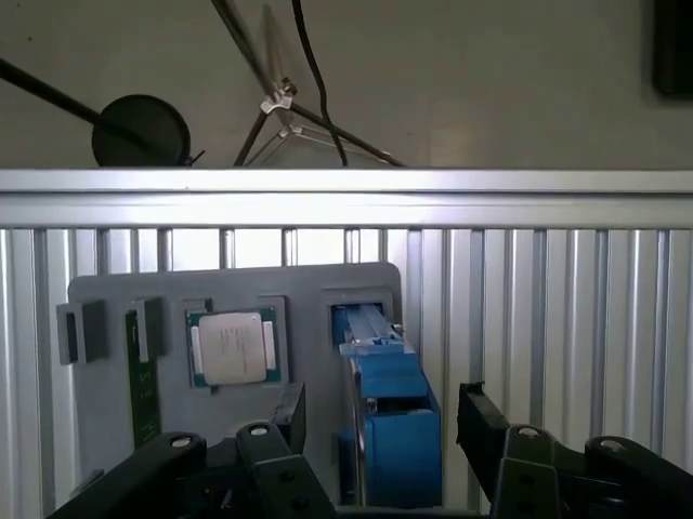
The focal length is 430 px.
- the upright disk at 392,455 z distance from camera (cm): 11.5
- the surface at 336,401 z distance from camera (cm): 26.3
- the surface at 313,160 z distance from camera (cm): 103.9
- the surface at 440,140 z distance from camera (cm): 108.3
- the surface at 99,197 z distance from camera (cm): 26.8
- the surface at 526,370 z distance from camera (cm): 27.6
